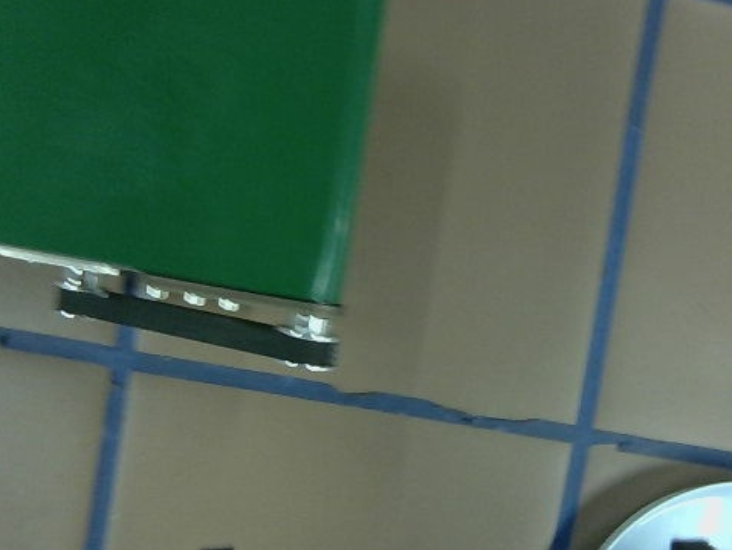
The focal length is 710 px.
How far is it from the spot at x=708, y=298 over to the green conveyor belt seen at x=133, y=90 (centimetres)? Approx. 30.5 cm.
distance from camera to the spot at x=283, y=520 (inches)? Approx. 14.4 in.
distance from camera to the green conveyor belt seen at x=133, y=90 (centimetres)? Approx. 28.6 cm.
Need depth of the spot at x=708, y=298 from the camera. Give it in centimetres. Approx. 37.8 cm.
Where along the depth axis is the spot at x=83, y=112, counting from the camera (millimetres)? Approx. 285 mm.
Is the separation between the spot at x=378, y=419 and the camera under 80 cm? Yes.
